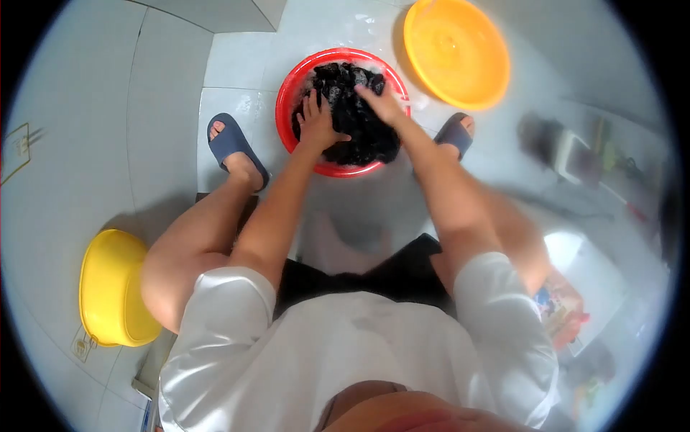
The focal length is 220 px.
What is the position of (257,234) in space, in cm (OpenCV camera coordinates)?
(-12.7, 3.6, 33.9)

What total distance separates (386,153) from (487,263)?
0.33 m

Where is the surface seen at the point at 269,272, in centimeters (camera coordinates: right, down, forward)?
(-10.8, 9.8, 33.7)

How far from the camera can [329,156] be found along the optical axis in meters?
0.62

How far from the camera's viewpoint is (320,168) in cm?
62.8

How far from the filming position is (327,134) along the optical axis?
47.5 cm

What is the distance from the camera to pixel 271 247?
34.3cm

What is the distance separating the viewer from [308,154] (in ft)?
1.41

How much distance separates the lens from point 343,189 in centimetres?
72.4

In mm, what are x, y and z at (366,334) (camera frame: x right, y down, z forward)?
(32, 132, 212)

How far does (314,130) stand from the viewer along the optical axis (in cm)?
47.0

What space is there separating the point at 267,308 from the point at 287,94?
1.680ft

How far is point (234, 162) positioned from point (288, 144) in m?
0.17

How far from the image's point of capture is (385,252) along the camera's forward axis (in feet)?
2.34

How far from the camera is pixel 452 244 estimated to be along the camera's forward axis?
308 millimetres

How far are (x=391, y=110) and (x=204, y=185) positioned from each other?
66.3 centimetres
